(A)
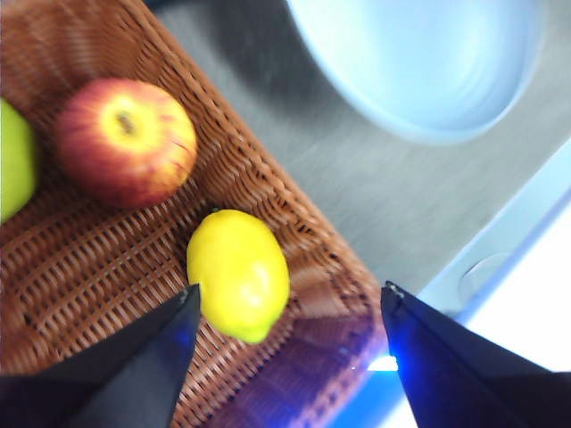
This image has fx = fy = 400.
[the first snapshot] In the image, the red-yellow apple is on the left.
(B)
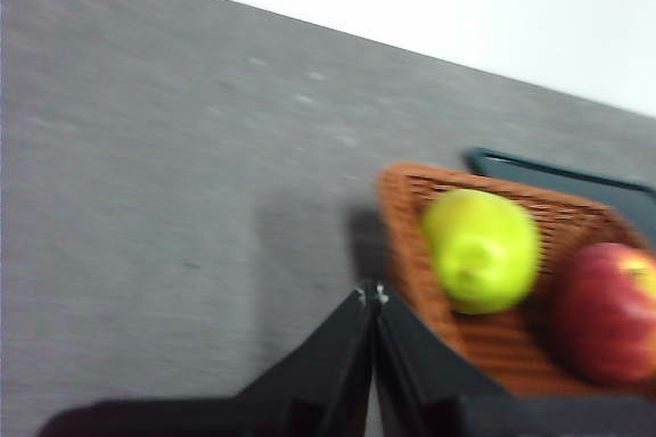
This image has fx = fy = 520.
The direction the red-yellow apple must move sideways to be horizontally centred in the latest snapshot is left.
